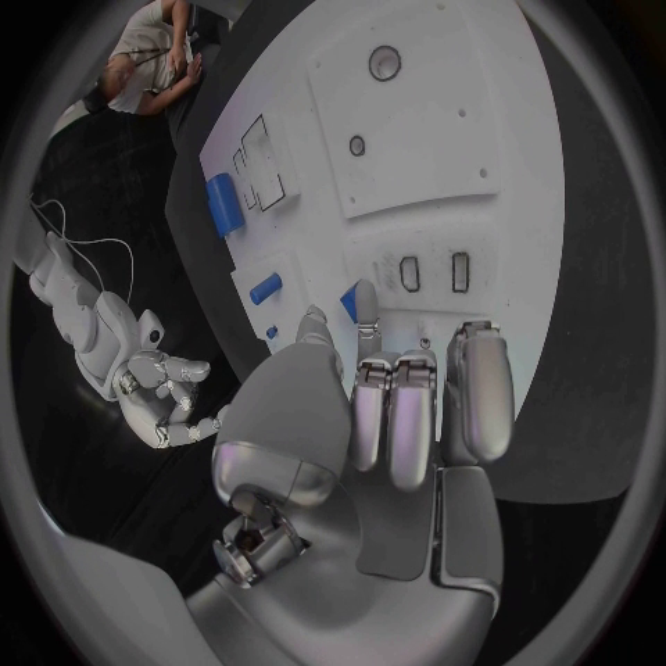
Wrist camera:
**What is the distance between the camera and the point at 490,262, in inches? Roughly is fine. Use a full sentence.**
In this image, the depth of the point at 490,262 is roughly 4 in.

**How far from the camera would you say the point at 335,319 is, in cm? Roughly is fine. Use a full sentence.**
The range from the camera to the point at 335,319 is 20 cm.

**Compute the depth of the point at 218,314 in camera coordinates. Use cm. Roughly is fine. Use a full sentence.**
The point at 218,314 lies at roughly 35 cm from the camera.

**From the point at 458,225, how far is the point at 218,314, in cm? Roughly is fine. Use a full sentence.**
A straight line from the point at 458,225 to the point at 218,314 would be 41 cm long.

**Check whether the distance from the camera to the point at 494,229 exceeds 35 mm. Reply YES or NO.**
YES.

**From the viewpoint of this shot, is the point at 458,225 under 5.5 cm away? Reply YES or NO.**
NO.

